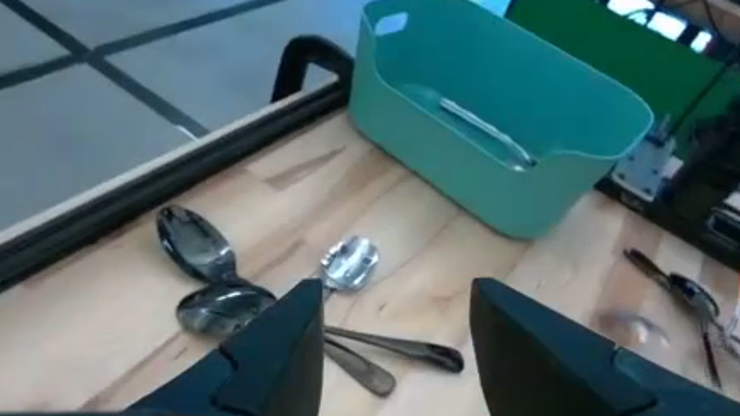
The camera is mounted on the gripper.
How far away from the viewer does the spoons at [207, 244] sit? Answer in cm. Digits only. 38.8
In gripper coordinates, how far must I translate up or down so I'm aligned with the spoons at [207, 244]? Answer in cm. down by 10.1
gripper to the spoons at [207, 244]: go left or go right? left
